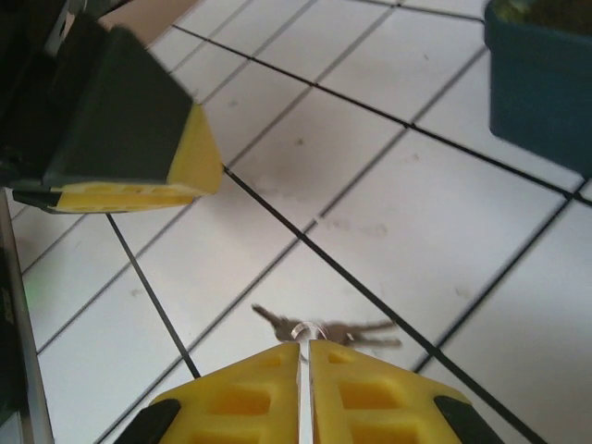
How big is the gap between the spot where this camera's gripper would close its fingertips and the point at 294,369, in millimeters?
20

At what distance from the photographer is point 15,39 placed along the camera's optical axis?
0.100 metres

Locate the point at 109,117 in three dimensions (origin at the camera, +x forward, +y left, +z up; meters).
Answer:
(0.118, 0.060, 0.035)

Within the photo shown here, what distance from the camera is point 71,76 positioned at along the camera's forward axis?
11.5 centimetres

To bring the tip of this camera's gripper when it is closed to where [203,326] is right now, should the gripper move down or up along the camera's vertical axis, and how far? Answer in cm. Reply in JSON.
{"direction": "down", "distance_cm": 2.7}

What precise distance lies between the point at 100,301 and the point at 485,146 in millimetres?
282

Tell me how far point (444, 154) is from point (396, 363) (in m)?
0.122

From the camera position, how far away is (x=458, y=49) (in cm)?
25.1

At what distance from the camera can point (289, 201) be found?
245 mm

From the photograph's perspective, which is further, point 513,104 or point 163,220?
point 163,220

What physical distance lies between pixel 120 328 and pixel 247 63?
26.5 centimetres

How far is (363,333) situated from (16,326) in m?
0.291

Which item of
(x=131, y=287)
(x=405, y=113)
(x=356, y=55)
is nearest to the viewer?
(x=405, y=113)

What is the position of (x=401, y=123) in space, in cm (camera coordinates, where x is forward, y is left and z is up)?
(23.9, -7.0, 6.7)

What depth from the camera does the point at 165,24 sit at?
50.2 cm

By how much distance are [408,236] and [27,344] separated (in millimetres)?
295

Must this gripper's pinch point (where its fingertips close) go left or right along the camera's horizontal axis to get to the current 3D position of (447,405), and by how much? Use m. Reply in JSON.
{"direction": "right", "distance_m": 0.023}

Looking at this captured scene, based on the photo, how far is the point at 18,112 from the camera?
0.108 metres

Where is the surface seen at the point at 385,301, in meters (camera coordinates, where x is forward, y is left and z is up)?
(0.185, -0.045, -0.038)

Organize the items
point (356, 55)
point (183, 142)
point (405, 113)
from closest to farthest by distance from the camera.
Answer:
1. point (183, 142)
2. point (405, 113)
3. point (356, 55)

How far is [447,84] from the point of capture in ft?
0.786

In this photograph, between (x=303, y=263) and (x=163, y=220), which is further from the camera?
(x=163, y=220)

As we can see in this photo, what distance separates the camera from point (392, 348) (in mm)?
172

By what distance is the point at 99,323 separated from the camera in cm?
26.1

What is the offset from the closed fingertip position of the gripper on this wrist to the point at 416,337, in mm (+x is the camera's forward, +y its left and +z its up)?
(77, -54, -18)

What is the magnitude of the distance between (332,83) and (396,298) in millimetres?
184
